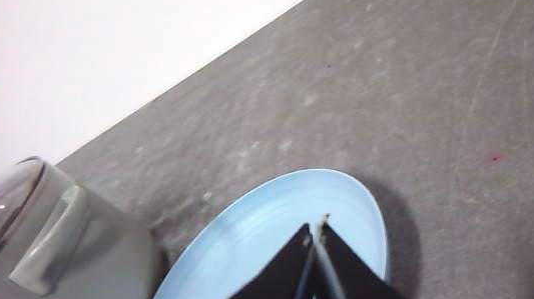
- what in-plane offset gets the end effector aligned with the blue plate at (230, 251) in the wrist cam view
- 2.6 in left; 5.3 in down
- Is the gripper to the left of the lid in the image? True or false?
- false
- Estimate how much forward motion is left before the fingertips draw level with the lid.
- 9.7 in
